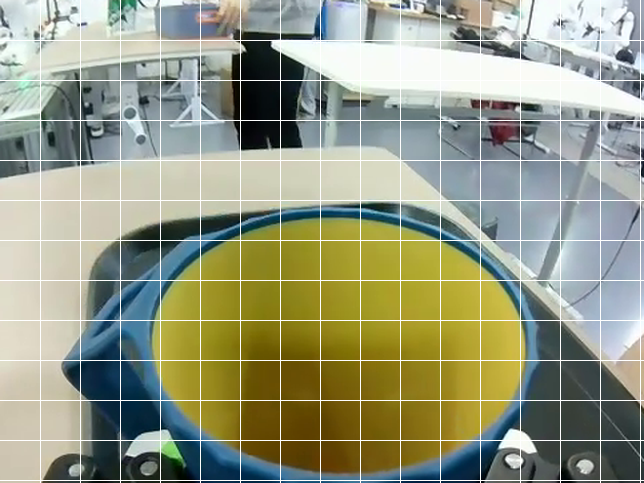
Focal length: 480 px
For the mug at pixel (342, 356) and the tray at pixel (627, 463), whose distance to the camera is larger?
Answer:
The tray.
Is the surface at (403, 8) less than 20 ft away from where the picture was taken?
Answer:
Yep.
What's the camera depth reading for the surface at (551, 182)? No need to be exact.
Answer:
Roughly 10 ft.
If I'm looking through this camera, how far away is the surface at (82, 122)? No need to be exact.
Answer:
Roughly 6 ft.
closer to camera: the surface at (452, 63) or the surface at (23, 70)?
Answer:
The surface at (23, 70).
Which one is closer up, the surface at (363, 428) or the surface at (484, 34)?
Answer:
The surface at (363, 428).
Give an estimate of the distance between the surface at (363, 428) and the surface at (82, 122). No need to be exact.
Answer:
Roughly 7 ft.
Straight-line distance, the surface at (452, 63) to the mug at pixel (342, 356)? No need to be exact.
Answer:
Roughly 4 ft.
